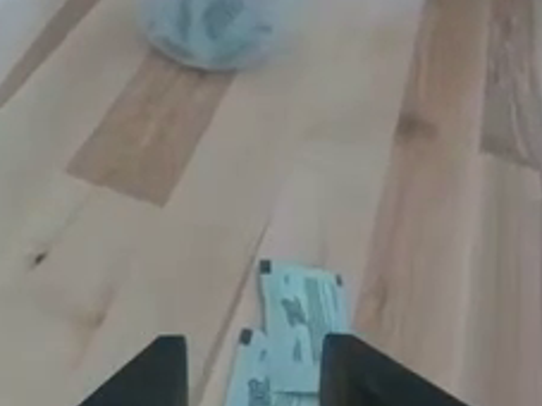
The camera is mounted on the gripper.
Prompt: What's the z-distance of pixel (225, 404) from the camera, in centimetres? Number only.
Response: 26.2

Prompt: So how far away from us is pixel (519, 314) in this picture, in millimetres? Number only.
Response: 330

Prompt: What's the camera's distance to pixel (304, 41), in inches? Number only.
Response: 17.8

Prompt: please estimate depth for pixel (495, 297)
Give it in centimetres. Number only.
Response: 33.4

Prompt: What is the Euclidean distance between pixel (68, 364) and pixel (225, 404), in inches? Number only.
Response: 2.2

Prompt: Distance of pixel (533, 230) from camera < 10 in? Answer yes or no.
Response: No

